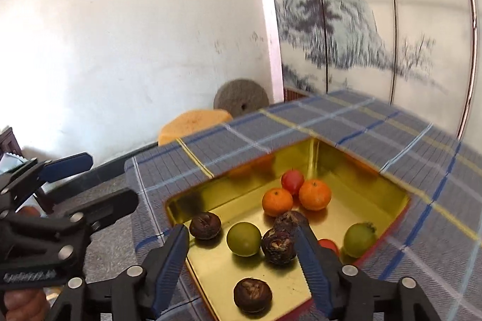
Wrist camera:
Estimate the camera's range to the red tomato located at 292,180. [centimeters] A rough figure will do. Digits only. 27
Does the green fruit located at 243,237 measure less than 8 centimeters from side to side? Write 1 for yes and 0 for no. 1
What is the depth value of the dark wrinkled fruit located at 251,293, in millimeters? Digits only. 164
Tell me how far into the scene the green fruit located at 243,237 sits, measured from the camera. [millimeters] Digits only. 208
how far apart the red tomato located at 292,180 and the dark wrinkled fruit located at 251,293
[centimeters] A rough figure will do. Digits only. 15
